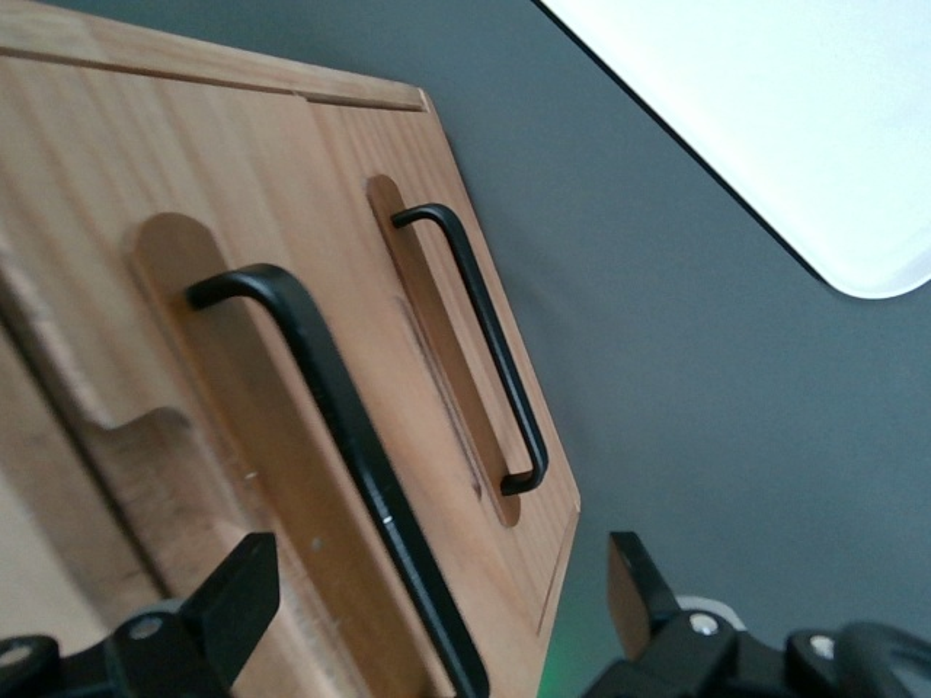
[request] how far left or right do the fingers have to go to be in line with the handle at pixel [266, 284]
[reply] Left: 44 mm
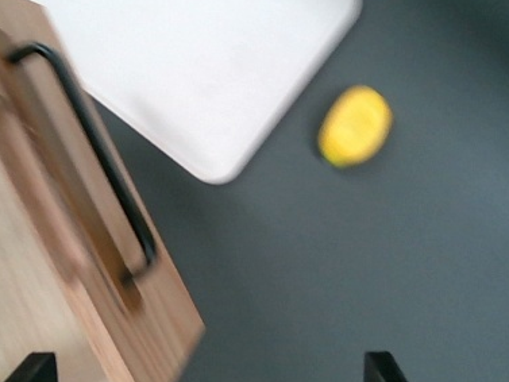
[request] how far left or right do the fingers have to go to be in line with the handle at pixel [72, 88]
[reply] Left: 81 mm
